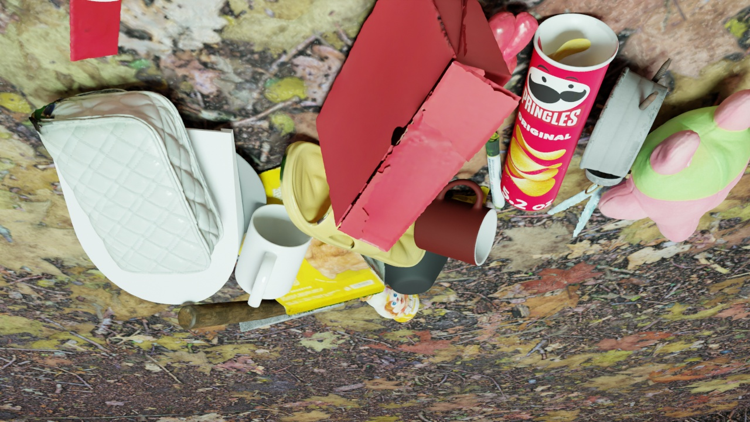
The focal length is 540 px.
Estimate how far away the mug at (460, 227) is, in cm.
67.2
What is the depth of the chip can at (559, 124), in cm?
54.9
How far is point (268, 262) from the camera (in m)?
0.598
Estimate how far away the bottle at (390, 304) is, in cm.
90.1
